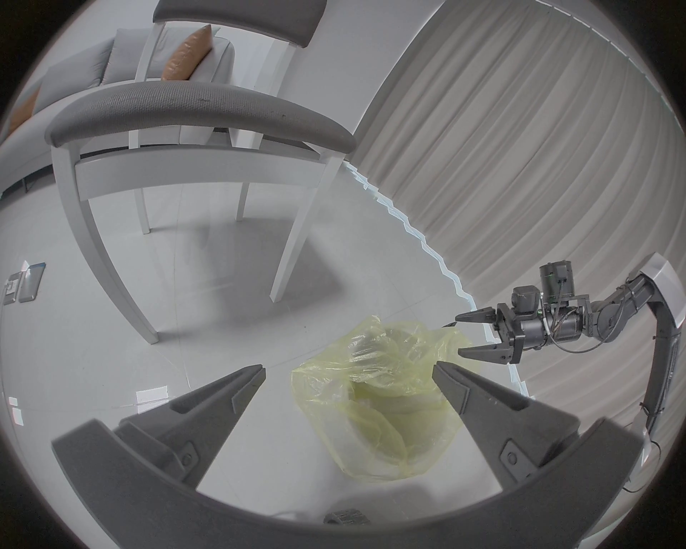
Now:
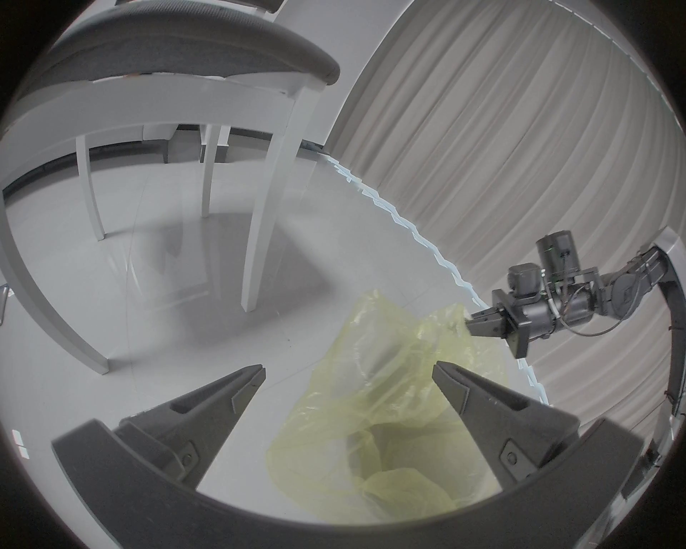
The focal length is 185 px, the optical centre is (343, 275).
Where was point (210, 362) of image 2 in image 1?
[244, 339]
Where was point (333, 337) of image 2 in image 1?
[339, 328]
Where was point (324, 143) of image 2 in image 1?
hidden
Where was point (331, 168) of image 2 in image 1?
[349, 176]
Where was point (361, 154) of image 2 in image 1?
[379, 164]
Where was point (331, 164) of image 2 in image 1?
[349, 171]
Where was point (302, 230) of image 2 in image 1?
[320, 236]
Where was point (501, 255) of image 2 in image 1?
[503, 270]
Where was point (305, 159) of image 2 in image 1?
hidden
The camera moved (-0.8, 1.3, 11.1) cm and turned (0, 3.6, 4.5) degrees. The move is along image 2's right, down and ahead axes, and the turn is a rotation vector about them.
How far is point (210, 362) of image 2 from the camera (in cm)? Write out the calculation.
Match in image 1: (244, 339)
Lens distortion: too large to triangulate
Depth ≈ 27.7 cm
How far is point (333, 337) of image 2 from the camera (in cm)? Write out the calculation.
Match in image 1: (339, 328)
Lens distortion: small
Corrected for the turn = (339, 328) rotated by (0, -3.6, -4.5) degrees = (332, 329)
Disparity in y = 329 − 337 = -8 px, too small to triangulate
Depth ≈ 44.5 cm
